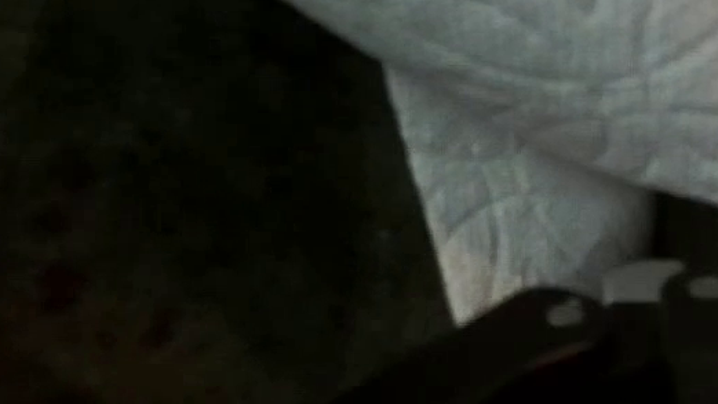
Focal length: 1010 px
[request] If I drew a straight line from the point at 144,293 to the point at 3,159, how long would it be? I need it in m.
[reply] 0.026 metres
[request] If I'm looking through this camera, how far away is the point at 386,203? I need it in m.
[reply] 0.153 metres
[request] What's the distance to the point at 228,338 from the camera position? I need it in m.
[reply] 0.155 metres
[request] How far do you reckon the point at 386,203 is from the point at 159,112? I need it in m.
[reply] 0.035 metres
[request] Please report the distance between the lens and the point at 3,159. I need it in m.
[reply] 0.138 metres
[request] What distance separates the point at 386,228 from the camera? I need it in m.
[reply] 0.155 metres
